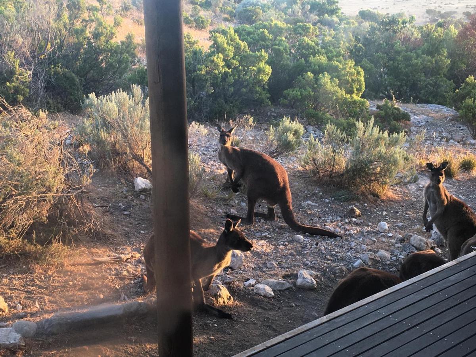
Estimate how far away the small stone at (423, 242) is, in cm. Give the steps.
Edges: (410, 237), (434, 246)
Real size ≈ 39.4 cm
Apparent size = √((434 − 410)² + (246 − 237)²) = 26 px
Focal length ≈ 470 px
Depth = focal length × real size ÷ apparent size = 470 × 39.4 ÷ 26 = 712.2 cm
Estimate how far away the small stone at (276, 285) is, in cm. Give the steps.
Edges: (260, 283), (292, 286)
Real size ≈ 38.6 cm
Apparent size = √((292 − 260)² + (286 − 283)²) = 32 px
Depth = focal length × real size ÷ apparent size = 470 × 38.6 ÷ 32 = 566.9 cm
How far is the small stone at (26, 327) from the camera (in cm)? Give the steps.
Edges: (11, 326), (37, 331)
Real size ≈ 22.6 cm
Apparent size = √((37 − 11)² + (331 − 326)²) = 26 px
Depth = focal length × real size ÷ apparent size = 470 × 22.6 ÷ 26 = 408.5 cm
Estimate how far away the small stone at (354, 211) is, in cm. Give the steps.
Edges: (347, 212), (361, 212)
Real size ≈ 24.6 cm
Apparent size = 361 − 347 = 14 px
Depth = focal length × real size ÷ apparent size = 470 × 24.6 ÷ 14 = 825.9 cm
